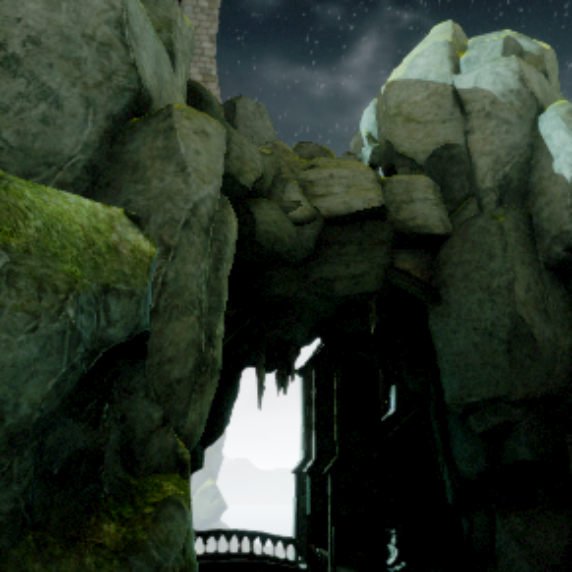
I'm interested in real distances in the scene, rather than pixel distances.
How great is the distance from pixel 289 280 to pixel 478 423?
787 centimetres

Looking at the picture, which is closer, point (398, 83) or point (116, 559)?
point (116, 559)

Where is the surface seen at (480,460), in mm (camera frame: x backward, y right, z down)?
(-22411, 6629, 5673)

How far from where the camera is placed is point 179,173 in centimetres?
1003

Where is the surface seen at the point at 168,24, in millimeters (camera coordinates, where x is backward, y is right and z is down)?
(-13453, -2661, -5908)

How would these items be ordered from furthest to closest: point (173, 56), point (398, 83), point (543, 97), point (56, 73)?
1. point (398, 83)
2. point (543, 97)
3. point (173, 56)
4. point (56, 73)

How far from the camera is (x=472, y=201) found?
904 inches

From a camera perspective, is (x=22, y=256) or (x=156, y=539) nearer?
(x=22, y=256)

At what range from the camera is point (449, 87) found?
25.0 metres

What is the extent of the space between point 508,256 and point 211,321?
12752mm

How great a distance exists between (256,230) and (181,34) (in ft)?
22.6

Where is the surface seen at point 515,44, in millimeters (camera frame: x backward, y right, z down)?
(-24561, 9663, -10169)

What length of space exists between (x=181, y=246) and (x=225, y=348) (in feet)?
43.3

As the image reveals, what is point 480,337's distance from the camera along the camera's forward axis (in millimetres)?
21499

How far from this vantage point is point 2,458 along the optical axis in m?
5.37

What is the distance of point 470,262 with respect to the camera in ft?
71.3

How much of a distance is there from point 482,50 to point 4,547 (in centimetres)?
2501

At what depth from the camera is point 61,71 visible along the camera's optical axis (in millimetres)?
10007

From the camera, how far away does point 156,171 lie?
33.2ft

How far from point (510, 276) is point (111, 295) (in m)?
17.0

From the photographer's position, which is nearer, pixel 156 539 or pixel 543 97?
pixel 156 539

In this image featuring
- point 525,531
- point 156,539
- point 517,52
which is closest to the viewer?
point 156,539

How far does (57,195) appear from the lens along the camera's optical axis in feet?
22.3
